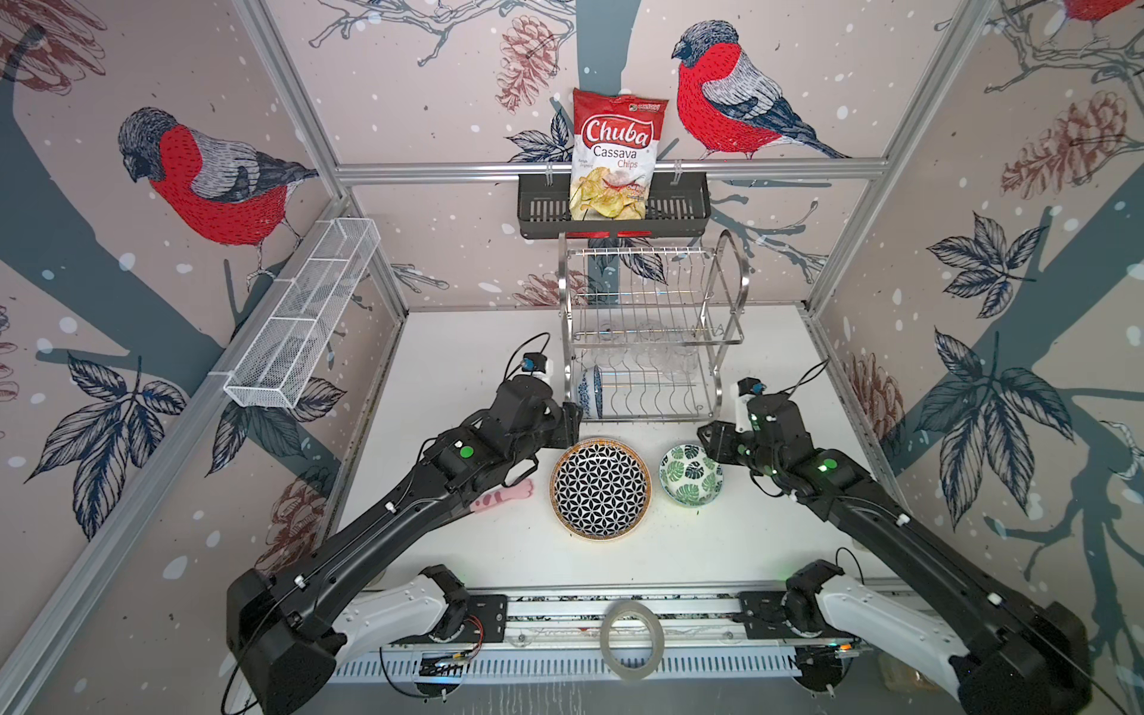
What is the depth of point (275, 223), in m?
0.81
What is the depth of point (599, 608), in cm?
77.4
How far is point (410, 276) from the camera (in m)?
1.20
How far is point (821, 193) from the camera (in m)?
1.01
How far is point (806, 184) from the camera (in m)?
1.00
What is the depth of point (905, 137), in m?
0.89
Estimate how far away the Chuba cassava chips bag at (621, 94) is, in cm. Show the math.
Edge pixels: (574, 87), (668, 100)
Actual size ≈ 18.3 cm
Size in pixels = √((668 − 574)² + (100 − 87)²) = 95 px
Focal length ≈ 430 px
Distance from the camera = focal length × actual size ÷ size in pixels = 430 × 18.3 ÷ 95 = 82.8 cm
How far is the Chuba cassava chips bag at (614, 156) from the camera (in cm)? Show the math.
Edge pixels: (572, 154), (655, 157)
Actual size ≈ 16.5 cm
Size in pixels = √((655 − 572)² + (157 − 154)²) = 83 px
Distance from the camera = focal length × actual size ÷ size in pixels = 430 × 16.5 ÷ 83 = 85.5 cm
